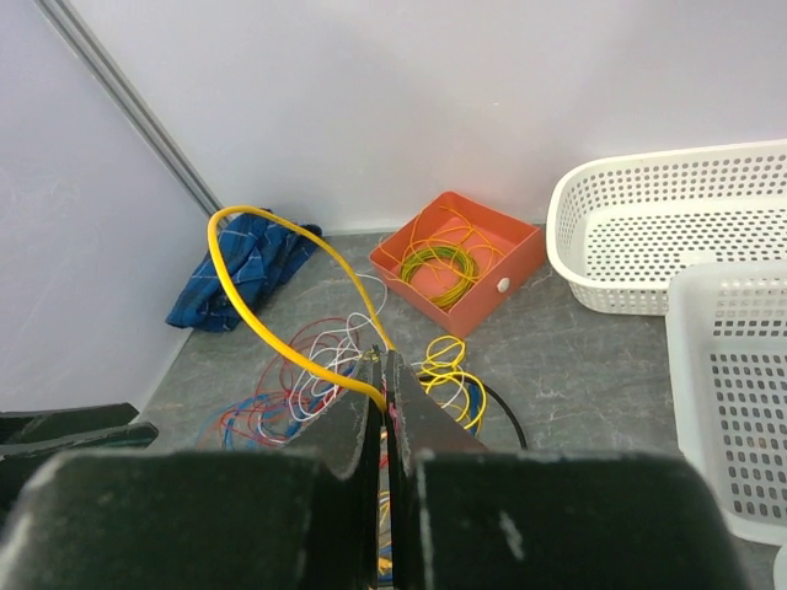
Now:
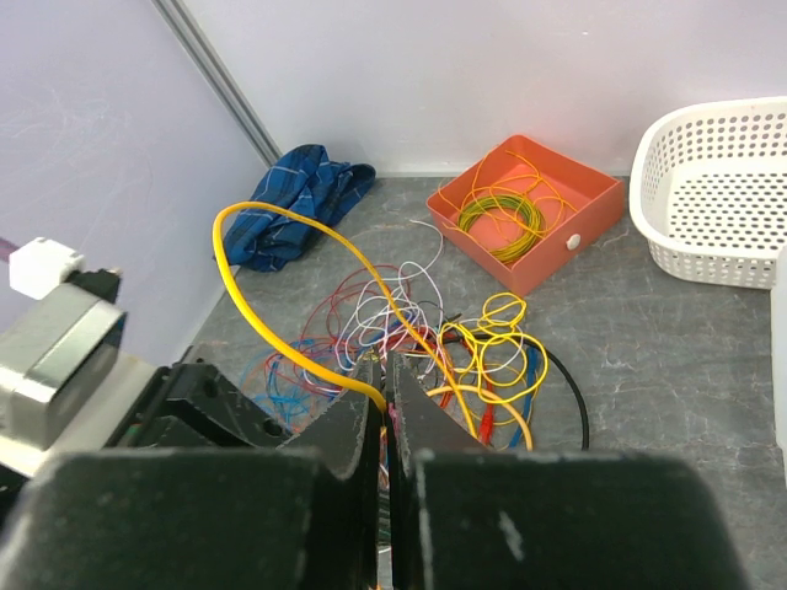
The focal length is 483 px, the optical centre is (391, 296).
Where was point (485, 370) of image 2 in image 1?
hidden
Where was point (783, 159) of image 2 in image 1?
[674, 203]
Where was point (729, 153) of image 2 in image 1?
[630, 199]
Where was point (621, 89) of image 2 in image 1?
[533, 148]
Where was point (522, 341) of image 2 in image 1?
[463, 379]
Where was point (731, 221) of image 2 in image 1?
[636, 258]
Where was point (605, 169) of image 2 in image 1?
[527, 218]
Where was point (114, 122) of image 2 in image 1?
[64, 196]
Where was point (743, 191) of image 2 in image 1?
[644, 231]
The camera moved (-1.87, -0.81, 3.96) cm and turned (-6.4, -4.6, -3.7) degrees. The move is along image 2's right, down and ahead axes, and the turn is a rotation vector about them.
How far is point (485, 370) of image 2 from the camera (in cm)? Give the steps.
Match in image 1: hidden, so can't triangulate
Estimated depth: about 55.5 cm
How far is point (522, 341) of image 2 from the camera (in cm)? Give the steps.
Match in image 1: (463, 379)
Lens distortion: small
With the camera's turn undone = (463, 379) rotated by (6.4, 4.6, 3.7) degrees = (498, 331)
Disparity in x = 498 - 522 = -24 px
Pixels from centre = 498 - 391 = 107 px
Depth = (focal length * move right - pixels from centre * move ahead) / disparity = (483 * (-1.87) - 107 * 3.96) / (-24) = (-903.21 - 423.72) / (-24) = -1326.93 / (-24) = 55.3 cm
